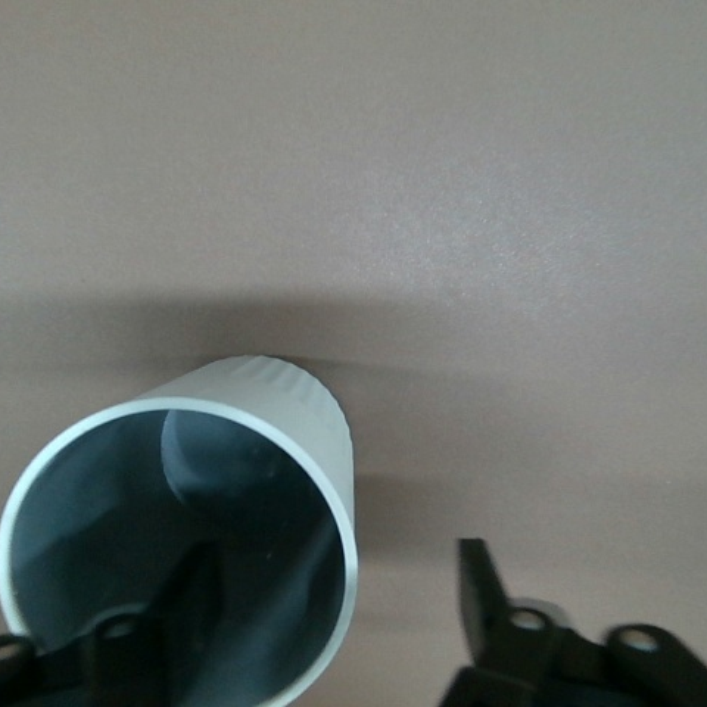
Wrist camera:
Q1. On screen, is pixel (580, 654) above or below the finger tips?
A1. Below

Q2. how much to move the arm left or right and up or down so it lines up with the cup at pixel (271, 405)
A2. Left by 18 millimeters, up by 46 millimeters

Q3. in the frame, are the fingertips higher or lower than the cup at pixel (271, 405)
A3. Lower

